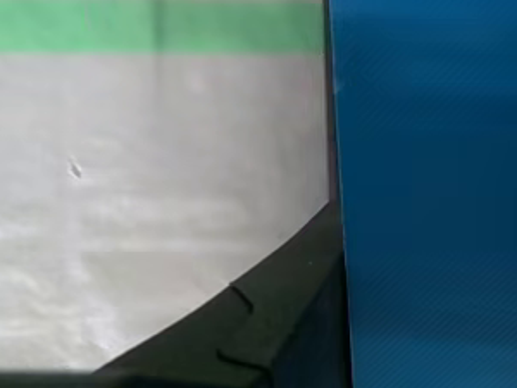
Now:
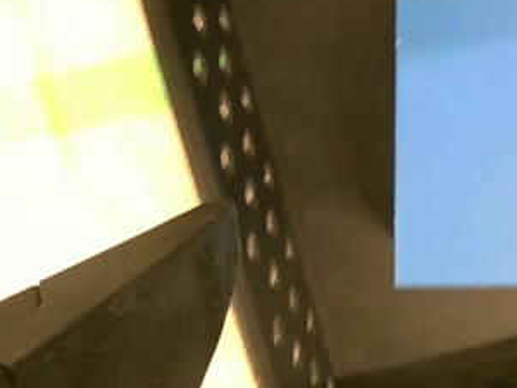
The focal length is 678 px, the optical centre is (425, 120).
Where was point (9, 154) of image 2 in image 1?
[105, 58]
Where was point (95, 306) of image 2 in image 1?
on the gripper
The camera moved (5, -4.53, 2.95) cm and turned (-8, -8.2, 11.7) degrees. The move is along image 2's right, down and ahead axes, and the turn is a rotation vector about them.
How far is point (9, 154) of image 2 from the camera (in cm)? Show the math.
Same point in image 1: (105, 58)
Lens distortion: small
Without the rotation = (105, 58) rotated by (8, 8.2, -11.7) degrees = (197, 22)
Shift in x = 197 - 9 = 188 px
Pixels from centre = 197 - 425 = -228 px
Depth = (focal length × move right - pixels from centre × move ahead) / shift = (678 × 5 - (-228) × 2.95) / 188 = (3390 - (-672.6)) / 188 = 4062.6 / 188 = 21.6 cm
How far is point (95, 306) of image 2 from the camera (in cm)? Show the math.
Same point in image 1: it moves with the camera, so can't triangulate
Depth ≈ 6.9 cm
